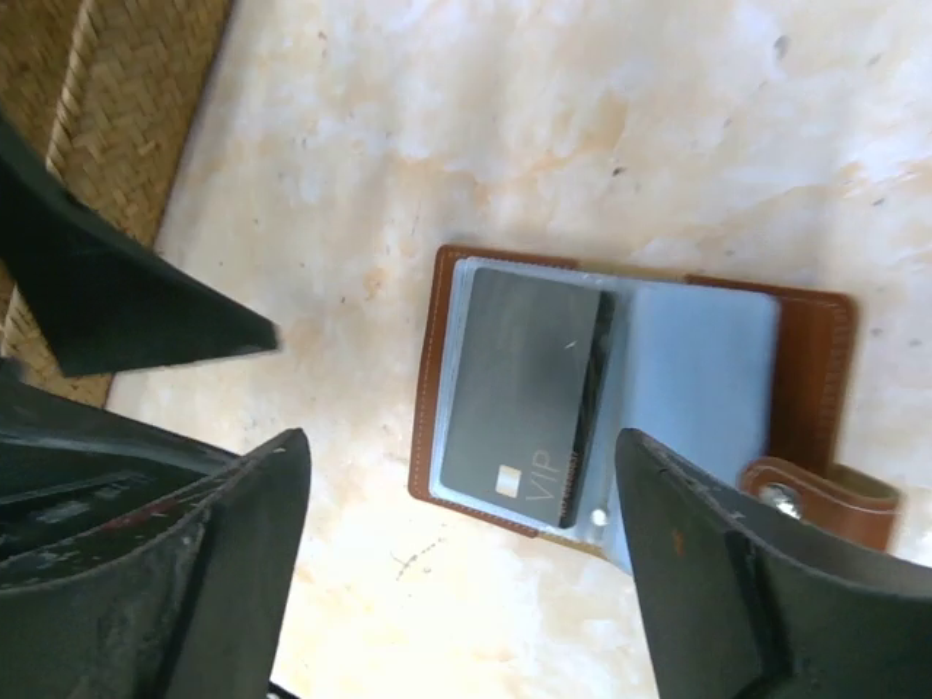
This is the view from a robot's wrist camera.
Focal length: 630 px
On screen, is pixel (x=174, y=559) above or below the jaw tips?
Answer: In the image, pixel (x=174, y=559) is below the jaw tips.
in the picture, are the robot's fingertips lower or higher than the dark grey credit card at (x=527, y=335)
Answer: The robot's fingertips are lower in the picture.
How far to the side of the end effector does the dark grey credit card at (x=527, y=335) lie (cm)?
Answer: It comes to 2.1 cm right.
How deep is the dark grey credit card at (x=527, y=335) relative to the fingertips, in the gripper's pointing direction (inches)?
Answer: 2.7 in forward.
